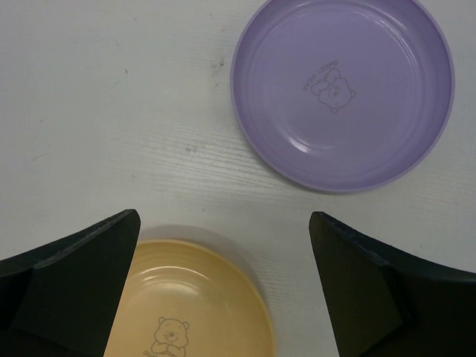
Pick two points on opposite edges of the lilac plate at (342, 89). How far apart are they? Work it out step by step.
Physical size ≈ 20.0 cm
Opposite edges: (232, 95), (453, 95)
Size in pixels = 453 - 232 = 221 px
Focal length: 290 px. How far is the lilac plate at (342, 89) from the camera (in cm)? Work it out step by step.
Distance from the camera = focal length × physical size / size in pixels = 290 × 20.0 / 221 = 26.2 cm
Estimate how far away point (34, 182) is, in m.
0.284
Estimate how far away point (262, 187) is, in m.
0.279
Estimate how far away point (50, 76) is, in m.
0.287
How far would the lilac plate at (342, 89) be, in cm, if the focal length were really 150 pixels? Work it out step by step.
Distance from the camera = focal length × physical size / size in pixels = 150 × 20.0 / 221 = 13.6 cm
